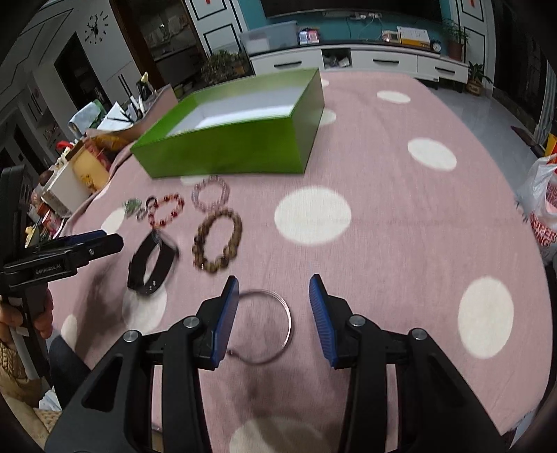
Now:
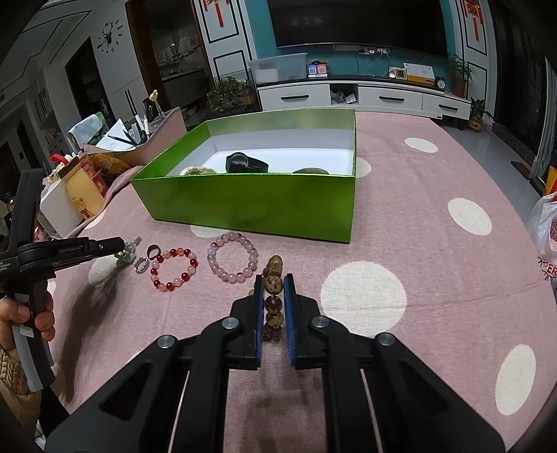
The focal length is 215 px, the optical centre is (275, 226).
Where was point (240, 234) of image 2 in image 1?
[217, 177]
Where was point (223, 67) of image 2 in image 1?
[214, 41]
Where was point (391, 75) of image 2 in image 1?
[384, 39]
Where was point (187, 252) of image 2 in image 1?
[176, 196]
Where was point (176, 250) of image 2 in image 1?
[168, 197]
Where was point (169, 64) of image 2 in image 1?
[160, 45]
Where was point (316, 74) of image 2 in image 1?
[308, 41]
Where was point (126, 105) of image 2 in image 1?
[121, 89]
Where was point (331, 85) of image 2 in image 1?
[324, 51]
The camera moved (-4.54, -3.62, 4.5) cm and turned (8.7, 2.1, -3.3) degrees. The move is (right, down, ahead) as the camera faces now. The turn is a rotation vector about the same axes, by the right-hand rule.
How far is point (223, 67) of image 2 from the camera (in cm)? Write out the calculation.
Same point in image 1: (214, 41)
Lens distortion: too large to triangulate
Depth by eye ≈ 165.5 cm
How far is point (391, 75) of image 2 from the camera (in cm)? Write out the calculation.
Same point in image 1: (384, 39)
Lens distortion: too large to triangulate
Depth by eye ≈ 139.1 cm
